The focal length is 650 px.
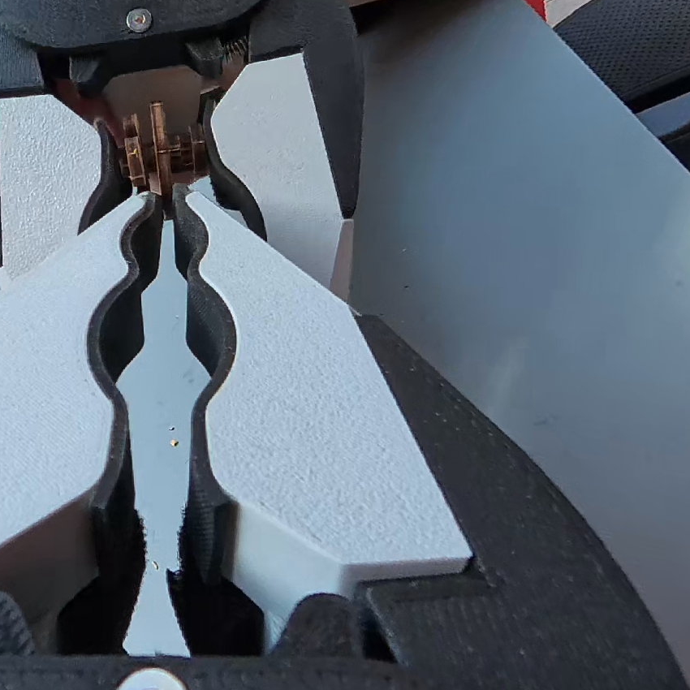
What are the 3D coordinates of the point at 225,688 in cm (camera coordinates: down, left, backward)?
(2.7, 1.0, -5.5)

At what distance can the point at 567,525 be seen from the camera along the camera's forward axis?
7.9cm

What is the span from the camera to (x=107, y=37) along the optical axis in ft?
0.440

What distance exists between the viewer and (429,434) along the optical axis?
0.278ft

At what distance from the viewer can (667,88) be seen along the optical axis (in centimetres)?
38.3

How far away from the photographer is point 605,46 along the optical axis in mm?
401

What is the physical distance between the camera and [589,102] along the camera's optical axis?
24.4 centimetres

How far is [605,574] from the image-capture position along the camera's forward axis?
0.248ft

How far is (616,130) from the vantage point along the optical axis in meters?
0.238

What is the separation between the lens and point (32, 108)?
134 mm
